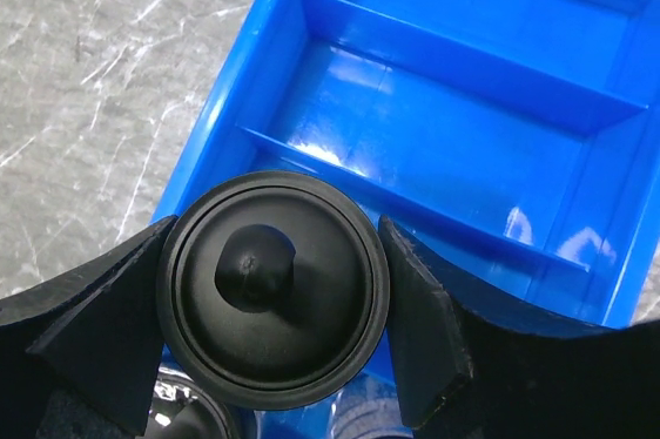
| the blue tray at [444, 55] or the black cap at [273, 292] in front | The black cap. |
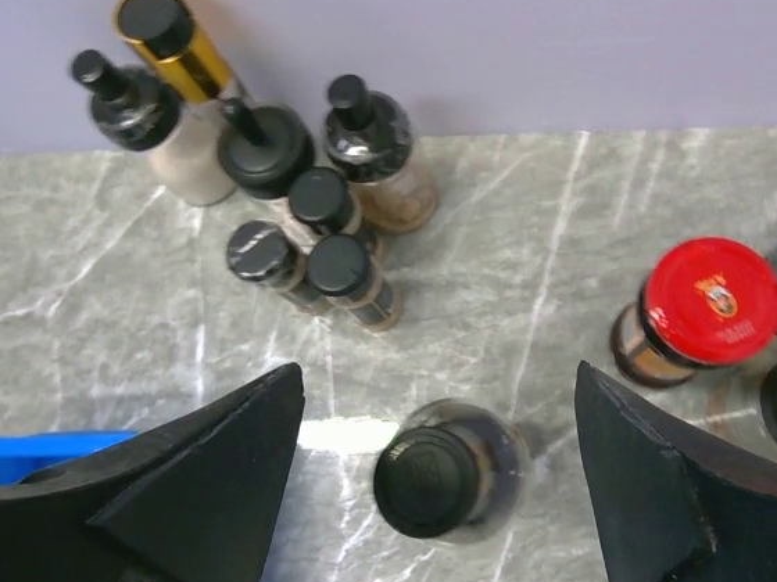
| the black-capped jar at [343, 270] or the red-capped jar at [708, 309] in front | The red-capped jar. |
